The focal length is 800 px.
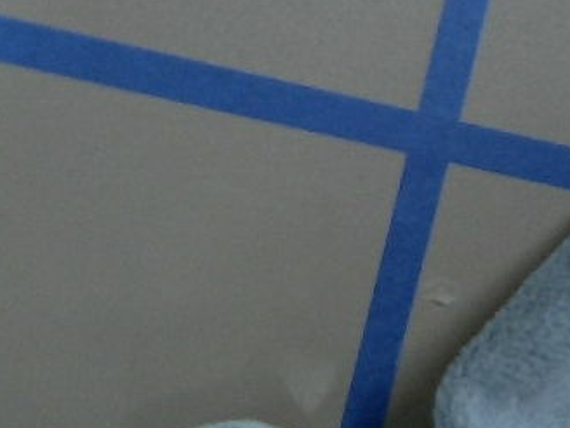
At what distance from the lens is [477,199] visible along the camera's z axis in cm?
18.2

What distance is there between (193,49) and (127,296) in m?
0.058

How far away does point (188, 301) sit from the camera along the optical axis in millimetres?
187

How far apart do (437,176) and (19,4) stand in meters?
0.099

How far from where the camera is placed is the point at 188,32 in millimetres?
179

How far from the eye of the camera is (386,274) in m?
0.187

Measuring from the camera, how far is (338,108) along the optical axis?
0.587 ft

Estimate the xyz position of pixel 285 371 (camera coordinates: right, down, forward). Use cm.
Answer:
(0.0, 3.7, 19.1)

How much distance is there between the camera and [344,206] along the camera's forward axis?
182mm

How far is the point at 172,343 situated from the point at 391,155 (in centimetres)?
6.6

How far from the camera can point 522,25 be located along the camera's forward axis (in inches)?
6.87

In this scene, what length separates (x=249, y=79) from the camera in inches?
7.05

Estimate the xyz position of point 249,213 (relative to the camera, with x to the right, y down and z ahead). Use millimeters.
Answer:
(-8, 0, 183)

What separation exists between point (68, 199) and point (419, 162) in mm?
79

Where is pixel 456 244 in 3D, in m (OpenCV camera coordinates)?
(0.040, 0.007, 0.184)

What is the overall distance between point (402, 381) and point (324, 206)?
0.155 ft

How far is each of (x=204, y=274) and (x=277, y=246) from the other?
1.8 centimetres

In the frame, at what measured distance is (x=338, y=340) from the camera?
0.621 ft
